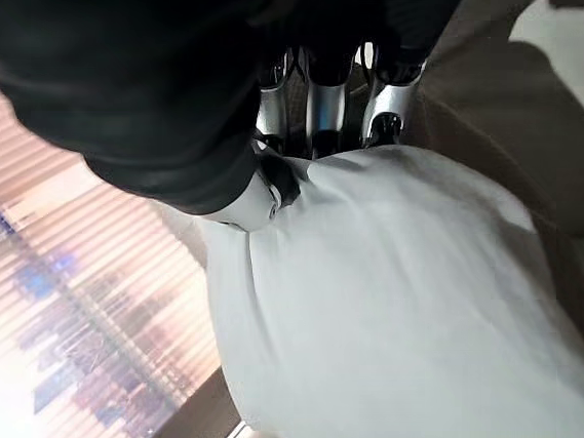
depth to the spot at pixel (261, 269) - 12 centimetres
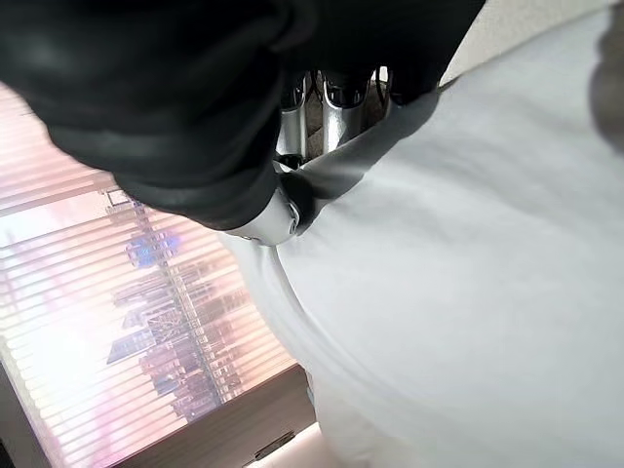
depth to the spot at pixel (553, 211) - 9 centimetres
